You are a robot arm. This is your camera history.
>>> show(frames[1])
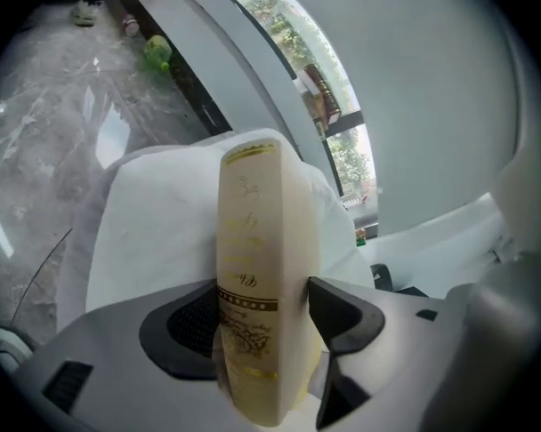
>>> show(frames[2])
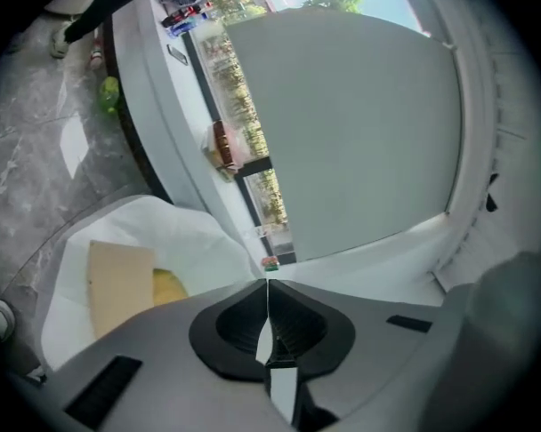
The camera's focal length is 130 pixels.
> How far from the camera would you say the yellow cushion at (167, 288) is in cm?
34.0
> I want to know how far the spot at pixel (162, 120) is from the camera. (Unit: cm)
40.1
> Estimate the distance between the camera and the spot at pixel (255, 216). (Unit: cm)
93.5
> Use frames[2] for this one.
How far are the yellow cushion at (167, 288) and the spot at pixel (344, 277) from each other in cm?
116.8
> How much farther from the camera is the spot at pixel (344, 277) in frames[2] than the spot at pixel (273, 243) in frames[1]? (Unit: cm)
91.4
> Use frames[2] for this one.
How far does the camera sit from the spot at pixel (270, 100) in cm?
52.7
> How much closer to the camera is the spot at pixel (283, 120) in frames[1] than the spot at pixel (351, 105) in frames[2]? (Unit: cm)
10.8
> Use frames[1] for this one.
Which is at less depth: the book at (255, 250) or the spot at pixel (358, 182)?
book at (255, 250)
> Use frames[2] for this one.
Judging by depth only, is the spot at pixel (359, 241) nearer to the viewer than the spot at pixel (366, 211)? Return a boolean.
false
